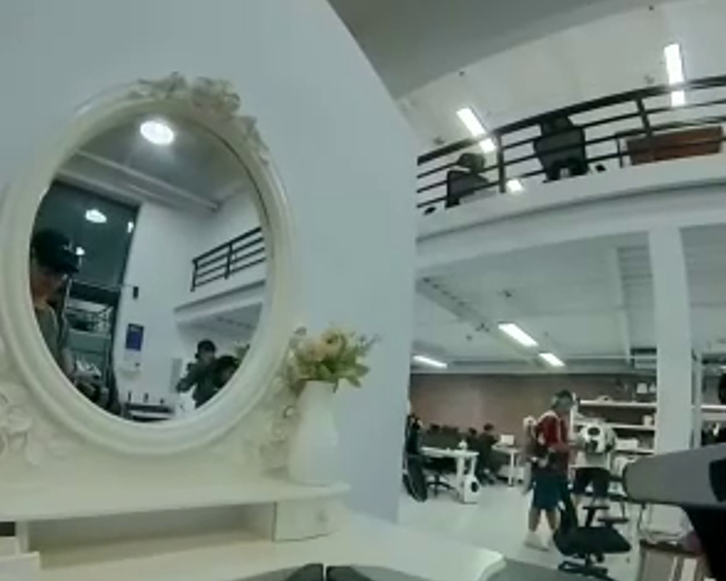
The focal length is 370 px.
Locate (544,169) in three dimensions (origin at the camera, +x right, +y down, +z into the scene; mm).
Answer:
(1700, -1185, 3468)

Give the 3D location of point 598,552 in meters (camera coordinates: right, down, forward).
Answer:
(1.829, 1.798, 2.099)

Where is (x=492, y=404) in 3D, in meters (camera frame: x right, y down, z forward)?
(1.920, 1.581, 5.153)

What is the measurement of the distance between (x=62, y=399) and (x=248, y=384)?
0.327m

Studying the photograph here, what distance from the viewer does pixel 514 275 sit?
3704 mm

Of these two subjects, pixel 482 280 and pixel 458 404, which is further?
pixel 458 404

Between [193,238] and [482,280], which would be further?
[482,280]

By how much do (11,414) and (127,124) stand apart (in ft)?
1.684

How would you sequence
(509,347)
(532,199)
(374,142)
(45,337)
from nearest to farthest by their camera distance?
(45,337)
(374,142)
(532,199)
(509,347)

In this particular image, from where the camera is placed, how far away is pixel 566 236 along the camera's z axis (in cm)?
288.5

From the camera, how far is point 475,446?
15.790 ft

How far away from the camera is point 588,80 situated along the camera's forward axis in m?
4.020

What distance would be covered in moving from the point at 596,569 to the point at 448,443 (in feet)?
8.689

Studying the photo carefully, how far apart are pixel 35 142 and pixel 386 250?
35.56 inches

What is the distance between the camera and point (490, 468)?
16.202 ft

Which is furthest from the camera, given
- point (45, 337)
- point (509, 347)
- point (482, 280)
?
point (509, 347)

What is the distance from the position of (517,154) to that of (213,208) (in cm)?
367.5

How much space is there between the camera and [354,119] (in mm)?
1123

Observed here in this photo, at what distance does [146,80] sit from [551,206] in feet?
10.063

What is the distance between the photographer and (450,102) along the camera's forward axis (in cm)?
497.6

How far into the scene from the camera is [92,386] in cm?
46.4

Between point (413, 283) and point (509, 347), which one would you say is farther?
point (509, 347)

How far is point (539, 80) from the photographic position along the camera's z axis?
4.315 metres
